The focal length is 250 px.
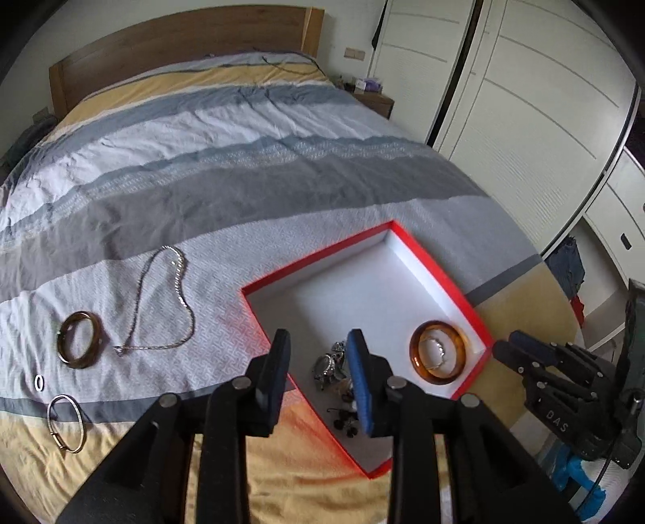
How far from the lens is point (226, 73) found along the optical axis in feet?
2.761

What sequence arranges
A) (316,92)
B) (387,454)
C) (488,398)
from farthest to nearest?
(316,92) → (488,398) → (387,454)

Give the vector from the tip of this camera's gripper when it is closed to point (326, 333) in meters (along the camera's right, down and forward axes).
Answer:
(0.007, 0.028, 0.111)

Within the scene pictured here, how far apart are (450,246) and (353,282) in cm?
18.0

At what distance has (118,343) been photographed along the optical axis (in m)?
0.191

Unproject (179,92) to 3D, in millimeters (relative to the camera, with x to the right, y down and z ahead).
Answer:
(-595, -767, 722)

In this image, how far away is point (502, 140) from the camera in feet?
2.655

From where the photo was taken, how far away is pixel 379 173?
43.0 centimetres

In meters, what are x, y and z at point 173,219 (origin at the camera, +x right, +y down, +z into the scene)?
(-0.202, -0.072, 0.296)

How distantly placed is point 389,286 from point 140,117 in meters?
0.901

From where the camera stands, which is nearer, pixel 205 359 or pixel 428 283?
pixel 205 359

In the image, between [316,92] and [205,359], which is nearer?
[205,359]

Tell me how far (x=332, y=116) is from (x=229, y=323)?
2.194 ft

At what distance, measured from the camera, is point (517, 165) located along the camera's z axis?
788mm

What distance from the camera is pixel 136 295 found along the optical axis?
0.227 meters

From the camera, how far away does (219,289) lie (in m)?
0.250

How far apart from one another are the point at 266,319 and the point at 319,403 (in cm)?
9.7

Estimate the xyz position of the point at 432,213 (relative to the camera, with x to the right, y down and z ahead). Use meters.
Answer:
(0.190, -0.097, 0.375)

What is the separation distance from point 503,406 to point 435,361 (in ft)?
0.397

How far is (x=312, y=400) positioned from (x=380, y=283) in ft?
0.502

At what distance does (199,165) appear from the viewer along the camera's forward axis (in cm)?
38.2

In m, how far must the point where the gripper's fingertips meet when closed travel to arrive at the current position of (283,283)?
0.125

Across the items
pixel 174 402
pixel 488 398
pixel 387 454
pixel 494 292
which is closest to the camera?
pixel 174 402

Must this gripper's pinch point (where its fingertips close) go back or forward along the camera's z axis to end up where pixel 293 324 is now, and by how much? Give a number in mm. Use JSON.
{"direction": "forward", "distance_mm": 111}

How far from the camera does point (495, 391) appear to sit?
0.708 ft

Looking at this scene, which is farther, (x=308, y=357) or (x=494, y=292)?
(x=494, y=292)

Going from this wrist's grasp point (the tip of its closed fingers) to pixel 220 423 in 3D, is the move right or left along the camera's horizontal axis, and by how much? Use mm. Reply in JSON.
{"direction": "left", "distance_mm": 28}
